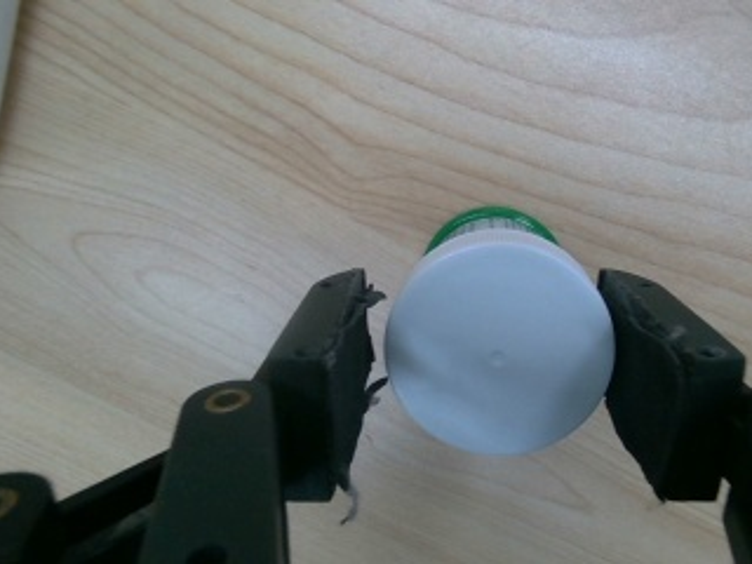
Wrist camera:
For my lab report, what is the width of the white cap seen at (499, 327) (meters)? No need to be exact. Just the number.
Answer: 0.04
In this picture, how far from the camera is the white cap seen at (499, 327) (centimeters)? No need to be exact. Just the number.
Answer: 8
